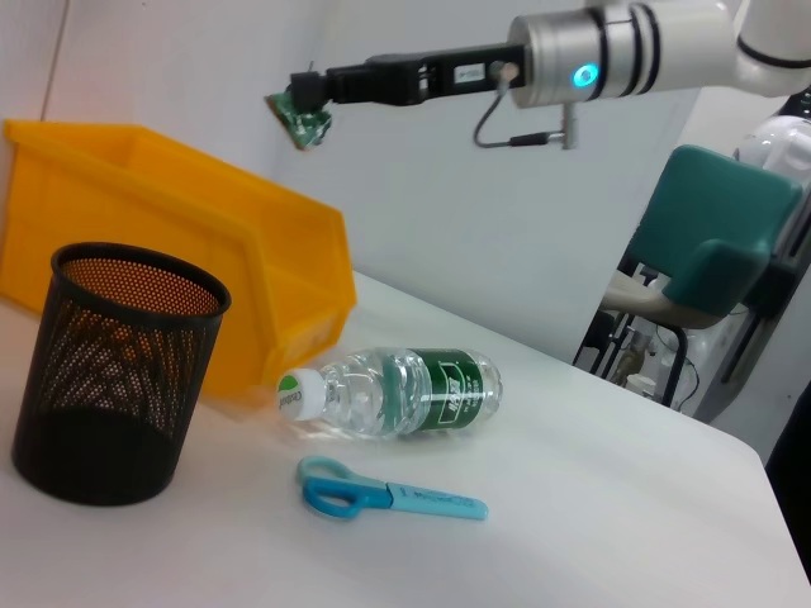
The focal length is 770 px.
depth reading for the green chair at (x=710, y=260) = 52.4 inches
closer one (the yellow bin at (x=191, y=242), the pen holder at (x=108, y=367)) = The pen holder
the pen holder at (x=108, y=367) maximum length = 5.0 inches
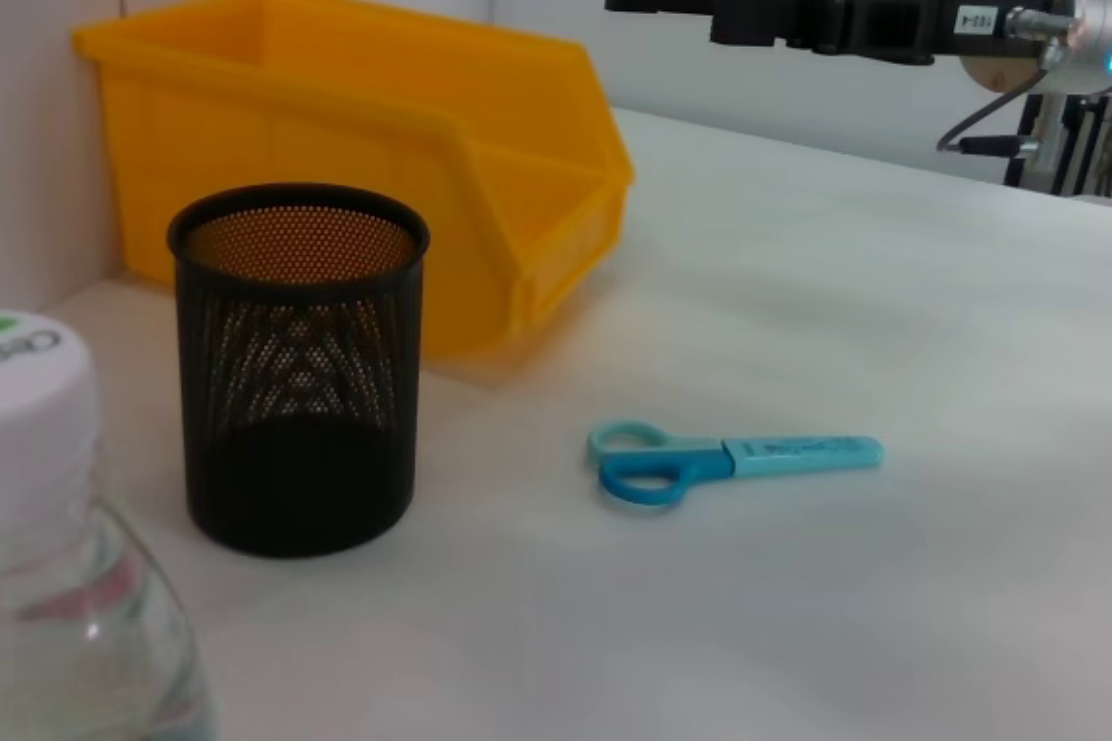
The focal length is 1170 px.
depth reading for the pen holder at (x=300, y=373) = 14.6 inches
